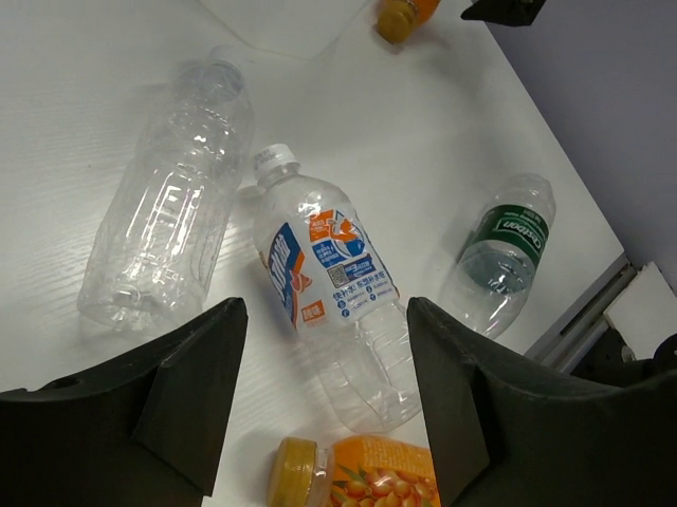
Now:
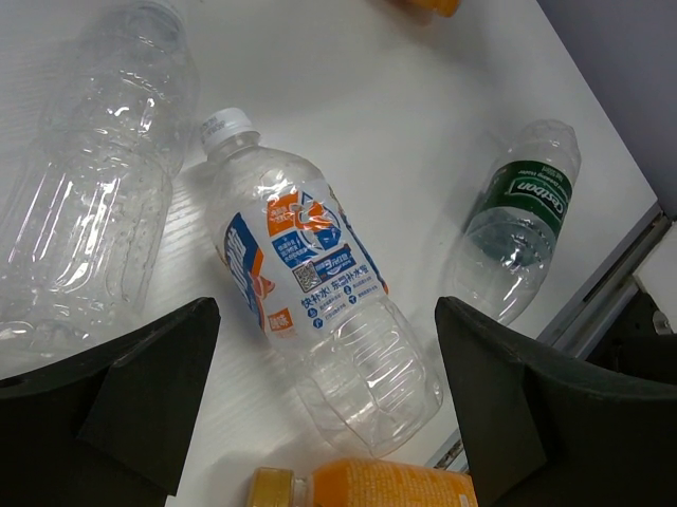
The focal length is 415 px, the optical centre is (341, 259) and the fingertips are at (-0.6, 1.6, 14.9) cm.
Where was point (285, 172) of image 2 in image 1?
[323, 194]
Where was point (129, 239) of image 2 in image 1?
[205, 234]
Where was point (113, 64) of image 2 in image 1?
[198, 104]
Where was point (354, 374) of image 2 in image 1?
[373, 358]
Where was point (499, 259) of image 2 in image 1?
[488, 282]
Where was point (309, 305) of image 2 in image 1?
[339, 298]
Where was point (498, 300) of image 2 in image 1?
[485, 320]
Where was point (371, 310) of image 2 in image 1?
[387, 307]
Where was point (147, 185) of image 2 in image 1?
[220, 195]
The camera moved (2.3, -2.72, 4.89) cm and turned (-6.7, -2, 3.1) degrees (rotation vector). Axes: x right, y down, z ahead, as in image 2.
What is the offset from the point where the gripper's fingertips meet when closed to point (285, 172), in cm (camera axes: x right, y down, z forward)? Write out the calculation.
Match in image 1: (323, 194)
Lens distortion: small
Corrected for the turn = (323, 194) rotated by (6.7, 2, -3.1) degrees = (332, 144)
Shift in x = 332 − 285 = 47 px
Pixels from centre = 332 − 341 = -9 px
Depth = (focal length × move right − pixels from centre × move ahead) ÷ shift = (415 × 2.3 − (-9) × 4.89) ÷ 47 = (954.5 − (-44.01)) ÷ 47 = 998.51 ÷ 47 = 21.2 cm
Right of the camera = (x − centre x) × depth ÷ focal length = (285 − 341) × 21.2 ÷ 415 = -2.9 cm
Down from the camera = (y − centre y) × depth ÷ focal length = (172 − 259) × 21.2 ÷ 415 = -4.4 cm
Offset = (right, down, depth) − fingertips = (-2.9, -4.4, 21.2) − (-0.6, 1.6, 14.9) = (-2.3, -6.0, 6.3) cm
Between the fingers? no
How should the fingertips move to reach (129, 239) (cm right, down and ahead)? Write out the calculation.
Match in image 1: (205, 234)
Lens distortion: small
Corrected for the turn = (205, 234) rotated by (6.7, 2, -3.1) degrees = (217, 192)
Shift in x = 217 − 129 = 88 px
Pixels from centre = 217 − 341 = -124 px
Depth = (focal length × move right − pixels from centre × move ahead) ÷ shift = (415 × 2.3 − (-124) × 4.89) ÷ 88 = (954.5 − (-606.36)) ÷ 88 = 1560.86 ÷ 88 = 17.7 cm
Right of the camera = (x − centre x) × depth ÷ focal length = (129 − 341) × 17.7 ÷ 415 = -9.0 cm
Down from the camera = (y − centre y) × depth ÷ focal length = (239 − 259) × 17.7 ÷ 415 = -0.9 cm
Offset = (right, down, depth) − fingertips = (-9.0, -0.9, 17.7) − (-0.6, 1.6, 14.9) = (-8.4, -2.5, 2.8) cm
Between the fingers? no
